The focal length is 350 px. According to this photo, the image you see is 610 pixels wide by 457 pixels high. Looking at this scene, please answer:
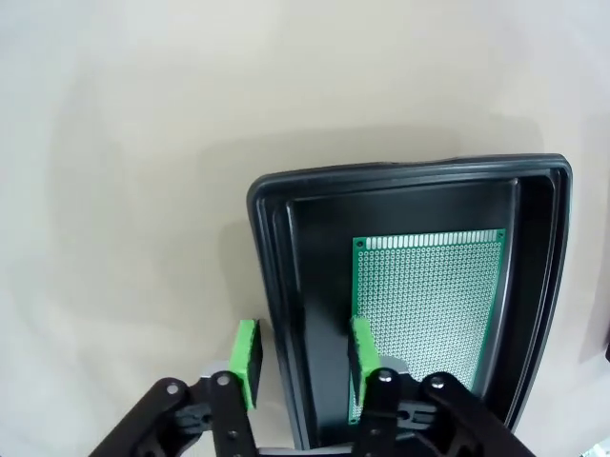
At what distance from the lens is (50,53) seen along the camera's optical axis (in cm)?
11.6

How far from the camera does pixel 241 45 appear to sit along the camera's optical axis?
4.91 inches

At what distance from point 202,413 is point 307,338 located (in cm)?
7.3

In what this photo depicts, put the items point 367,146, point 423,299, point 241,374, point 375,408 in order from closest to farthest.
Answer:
1. point 375,408
2. point 241,374
3. point 367,146
4. point 423,299

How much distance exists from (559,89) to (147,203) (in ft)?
0.705

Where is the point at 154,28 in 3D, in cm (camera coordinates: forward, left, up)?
(11.9, 6.5, 8.8)

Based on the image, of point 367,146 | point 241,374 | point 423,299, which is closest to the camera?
point 241,374

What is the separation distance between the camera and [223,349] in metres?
0.167

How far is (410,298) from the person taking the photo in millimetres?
163

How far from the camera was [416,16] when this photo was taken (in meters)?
0.124

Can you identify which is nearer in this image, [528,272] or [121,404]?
[528,272]

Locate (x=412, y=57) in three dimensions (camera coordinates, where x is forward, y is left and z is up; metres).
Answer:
(0.129, -0.046, 0.076)

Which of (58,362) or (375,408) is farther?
(58,362)

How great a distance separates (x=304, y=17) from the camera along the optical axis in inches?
4.83

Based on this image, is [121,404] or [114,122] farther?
[121,404]

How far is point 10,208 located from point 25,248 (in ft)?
0.081

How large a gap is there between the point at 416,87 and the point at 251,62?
2.77 inches

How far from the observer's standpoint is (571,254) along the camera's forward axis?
0.539ft

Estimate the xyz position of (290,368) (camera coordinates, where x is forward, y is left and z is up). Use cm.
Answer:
(13.9, 0.7, -5.8)

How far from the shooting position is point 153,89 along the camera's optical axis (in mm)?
128

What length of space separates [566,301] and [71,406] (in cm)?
34.3

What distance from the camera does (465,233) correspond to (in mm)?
154

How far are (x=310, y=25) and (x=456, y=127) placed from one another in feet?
0.255
